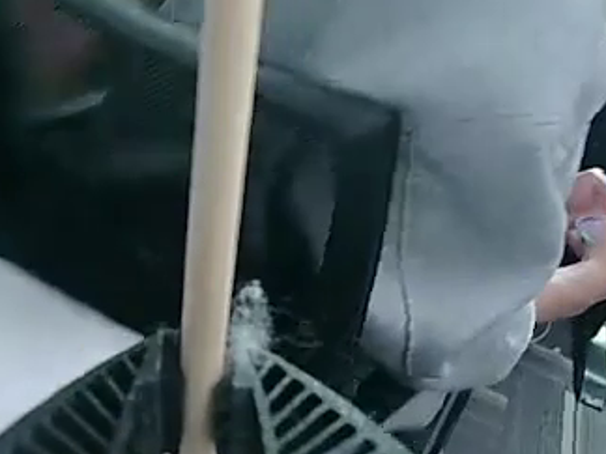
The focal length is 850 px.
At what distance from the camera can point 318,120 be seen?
46.8 centimetres

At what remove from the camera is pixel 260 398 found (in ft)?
0.380

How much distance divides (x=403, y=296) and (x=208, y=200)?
1.677ft

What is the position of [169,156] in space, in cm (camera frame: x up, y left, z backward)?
(5.0, 9.3, -58.6)

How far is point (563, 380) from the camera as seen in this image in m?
1.979

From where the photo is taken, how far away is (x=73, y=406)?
0.364 ft

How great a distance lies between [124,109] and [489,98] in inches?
9.68

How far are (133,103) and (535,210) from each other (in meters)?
0.286

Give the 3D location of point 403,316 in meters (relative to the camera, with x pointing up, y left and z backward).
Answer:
(-0.065, -0.072, -0.625)

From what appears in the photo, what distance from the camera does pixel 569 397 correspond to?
6.338ft

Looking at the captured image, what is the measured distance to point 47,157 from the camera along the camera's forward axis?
67.5cm

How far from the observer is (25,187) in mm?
716

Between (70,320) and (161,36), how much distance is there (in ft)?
0.607

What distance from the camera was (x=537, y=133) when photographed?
0.577 meters

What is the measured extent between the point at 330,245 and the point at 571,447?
142.6 cm

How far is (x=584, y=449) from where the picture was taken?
5.917 feet

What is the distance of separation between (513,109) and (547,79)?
3.1 cm

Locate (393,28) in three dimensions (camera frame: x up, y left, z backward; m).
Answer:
(0.135, -0.061, -0.584)
